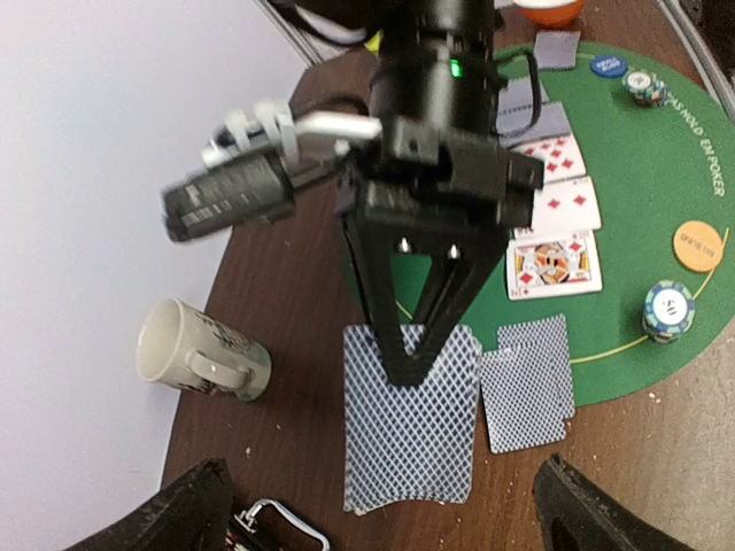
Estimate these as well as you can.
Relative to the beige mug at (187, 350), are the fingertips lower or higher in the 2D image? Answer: lower
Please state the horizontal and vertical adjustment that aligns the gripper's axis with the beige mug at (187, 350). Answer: 18.4 cm left, 10.7 cm down
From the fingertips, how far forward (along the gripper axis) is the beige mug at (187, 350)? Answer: 20.8 cm
